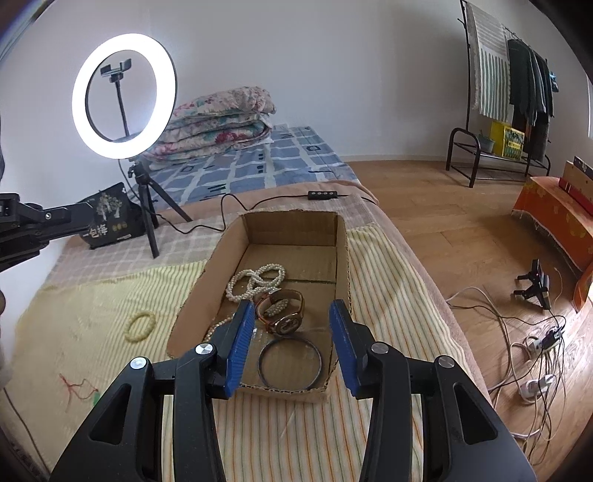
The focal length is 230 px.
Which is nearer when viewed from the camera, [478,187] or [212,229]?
[212,229]

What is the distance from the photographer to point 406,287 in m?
0.287

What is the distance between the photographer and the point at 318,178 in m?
0.646

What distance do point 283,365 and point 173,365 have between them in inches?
7.21

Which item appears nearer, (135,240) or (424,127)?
(135,240)

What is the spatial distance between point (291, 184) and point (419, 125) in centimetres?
155.1

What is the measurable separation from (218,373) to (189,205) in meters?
0.592

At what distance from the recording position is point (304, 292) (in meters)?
0.304

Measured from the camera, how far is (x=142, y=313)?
0.300 metres

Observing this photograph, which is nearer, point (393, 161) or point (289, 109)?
point (289, 109)

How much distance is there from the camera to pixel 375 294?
291 mm

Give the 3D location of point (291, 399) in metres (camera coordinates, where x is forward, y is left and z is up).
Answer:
(0.184, 0.000, -0.146)

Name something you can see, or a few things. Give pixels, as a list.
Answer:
- bangle (290, 362)
- cardboard box (343, 256)

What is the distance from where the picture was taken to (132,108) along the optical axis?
284mm

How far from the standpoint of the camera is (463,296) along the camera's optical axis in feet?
1.993

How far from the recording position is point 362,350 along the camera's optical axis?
76mm

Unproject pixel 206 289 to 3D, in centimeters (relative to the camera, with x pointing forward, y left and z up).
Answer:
(27.6, 10.9, -5.5)

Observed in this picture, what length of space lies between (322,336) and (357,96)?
1.641m
